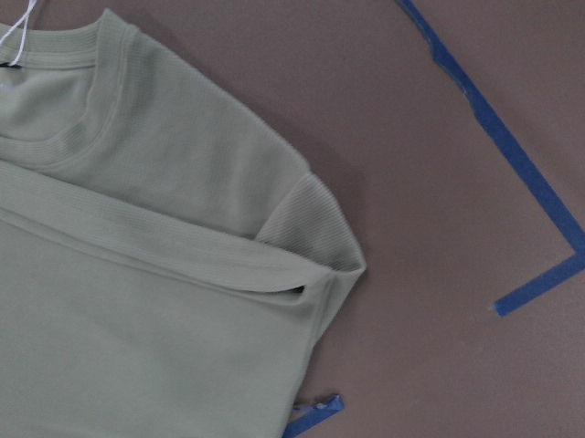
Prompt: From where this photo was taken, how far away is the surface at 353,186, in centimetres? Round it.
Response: Approximately 26 cm.

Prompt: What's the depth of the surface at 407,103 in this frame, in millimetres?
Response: Approximately 250 mm.

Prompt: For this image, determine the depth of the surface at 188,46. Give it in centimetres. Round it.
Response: 27 cm.

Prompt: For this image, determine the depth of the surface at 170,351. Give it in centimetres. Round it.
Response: That's 30 cm.

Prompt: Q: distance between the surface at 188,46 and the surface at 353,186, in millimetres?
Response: roughly 138 mm

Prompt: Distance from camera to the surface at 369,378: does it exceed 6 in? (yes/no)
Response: yes

